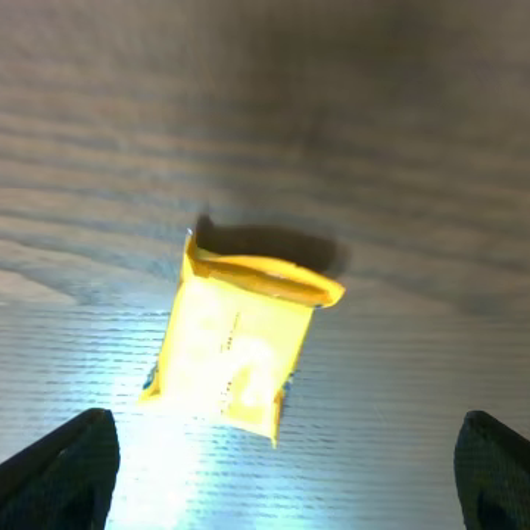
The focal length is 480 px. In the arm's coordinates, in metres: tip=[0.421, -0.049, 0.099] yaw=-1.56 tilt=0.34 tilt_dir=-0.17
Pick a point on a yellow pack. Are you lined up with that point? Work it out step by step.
Yellow pack: at (248, 296)
Where the gripper would land: (267, 329)
Offset right in the picture ~ -0.007 m
Offset up in the picture ~ 0.012 m
Picture right, in the arm's axes = (cos(yaw), sin(yaw)) = (cos(-1.56), sin(-1.56)) = (0.011, -1.000)
Picture up, in the arm's axes = (-sin(yaw), cos(yaw)) = (1.000, 0.011)
Move = offset right * picture right + offset up * picture up = -0.007 * (0.011, -1.000) + 0.012 * (1.000, 0.011) = (0.012, 0.007) m
Target = tip + move = (0.421, -0.049) + (0.012, 0.007) = (0.433, -0.042) m
Length of the move = sqrt(0.012**2 + 0.007**2) = 0.014 m
Lined up (within 0.02 m)? 0.014 < 0.02, so yes
